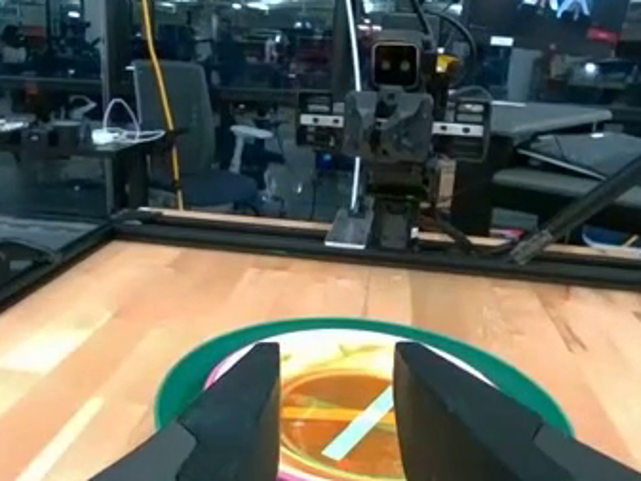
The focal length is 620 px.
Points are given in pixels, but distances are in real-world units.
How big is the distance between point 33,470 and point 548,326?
1.601 feet

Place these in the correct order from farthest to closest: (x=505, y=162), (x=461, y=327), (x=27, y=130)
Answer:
(x=27, y=130)
(x=505, y=162)
(x=461, y=327)

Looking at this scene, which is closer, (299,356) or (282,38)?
(299,356)

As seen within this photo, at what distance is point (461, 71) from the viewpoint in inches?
24.55

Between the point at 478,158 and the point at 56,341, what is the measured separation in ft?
1.36

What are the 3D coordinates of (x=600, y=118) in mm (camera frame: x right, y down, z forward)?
(598, -261, 1373)

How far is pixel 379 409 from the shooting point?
0.41m

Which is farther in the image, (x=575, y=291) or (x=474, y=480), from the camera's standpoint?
(x=575, y=291)

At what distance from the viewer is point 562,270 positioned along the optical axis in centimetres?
75.1

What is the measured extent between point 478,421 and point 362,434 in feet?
1.05

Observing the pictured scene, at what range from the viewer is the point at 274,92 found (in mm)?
3429

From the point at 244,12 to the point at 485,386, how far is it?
3.52 metres

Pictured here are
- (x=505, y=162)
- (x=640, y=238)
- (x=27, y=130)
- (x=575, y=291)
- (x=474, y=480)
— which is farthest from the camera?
(x=27, y=130)

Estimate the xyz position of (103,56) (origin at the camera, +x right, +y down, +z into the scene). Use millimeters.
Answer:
(-1156, -979, 3218)

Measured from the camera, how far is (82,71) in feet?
11.22

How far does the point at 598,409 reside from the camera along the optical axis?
1.575 ft

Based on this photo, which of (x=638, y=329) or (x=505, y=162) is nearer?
(x=638, y=329)

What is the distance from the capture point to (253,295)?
651mm

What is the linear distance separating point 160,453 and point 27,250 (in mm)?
652

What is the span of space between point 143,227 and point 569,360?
53.6 centimetres

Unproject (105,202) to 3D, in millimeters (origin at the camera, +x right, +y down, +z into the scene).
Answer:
(-1244, -218, 3480)

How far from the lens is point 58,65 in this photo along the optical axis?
11.188ft

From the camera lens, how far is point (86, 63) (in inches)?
134.37
